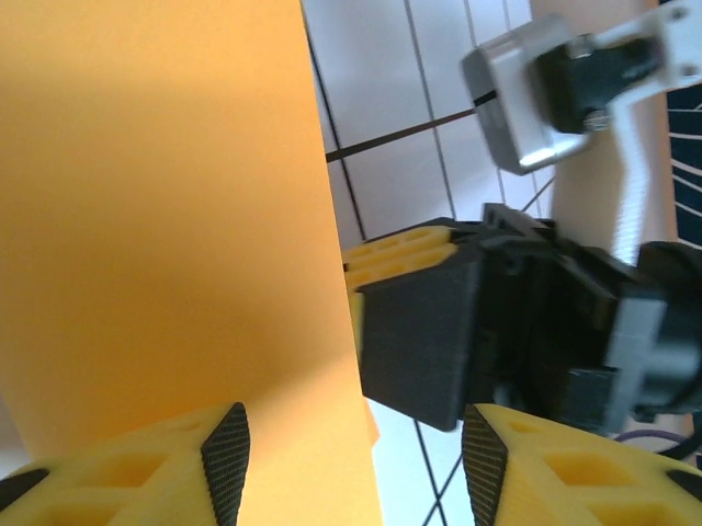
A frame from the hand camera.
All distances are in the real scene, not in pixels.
What is the direct line distance between the spot at (457,217) and the spot at (679,382)? A rough figure will do.
Answer:
17 cm
camera to the spot at (420,96) distance pls
A rough figure will do.
Answer:
26 cm
Identify whichever of the spot at (457,217) and the spot at (679,382) lies farther from the camera.
Answer:
the spot at (457,217)
Compared with the spot at (636,178), is the spot at (528,457) closer to the camera?
Answer:
yep
Check which of the spot at (648,117) and the spot at (504,272) is farther from the camera.
Answer:
the spot at (648,117)
The spot at (648,117) from the spot at (420,96), distance? A rough figure will do.
Answer:
39 cm
